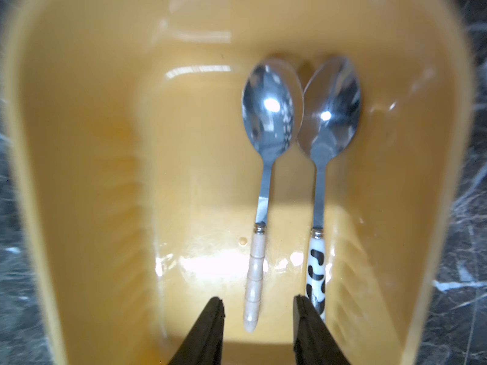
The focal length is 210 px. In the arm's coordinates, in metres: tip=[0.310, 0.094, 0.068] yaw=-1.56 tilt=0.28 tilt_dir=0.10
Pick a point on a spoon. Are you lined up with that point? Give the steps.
Spoon: pixel (272, 104)
Spot straight below the gripper: (259, 252)
Error right in the image: about 0.006 m
Error up in the image: about 0.087 m
Image right, in the arm's axes = (cos(yaw), sin(yaw)) = (cos(-1.56), sin(-1.56)) = (0.011, -1.000)
Image up, in the arm's axes = (-sin(yaw), cos(yaw)) = (1.000, 0.011)
Move = error right * image right + error up * image up = 0.006 * (0.011, -1.000) + 0.087 * (1.000, 0.011) = (0.087, -0.005) m
Goal = tip + move = (0.310, 0.094) + (0.087, -0.005) = (0.397, 0.089) m
Distance to move = sqrt(0.087^2 + (-0.005)^2) = 0.087 m
Lined up (within 0.02 m)? 0.087 >= 0.02, so no
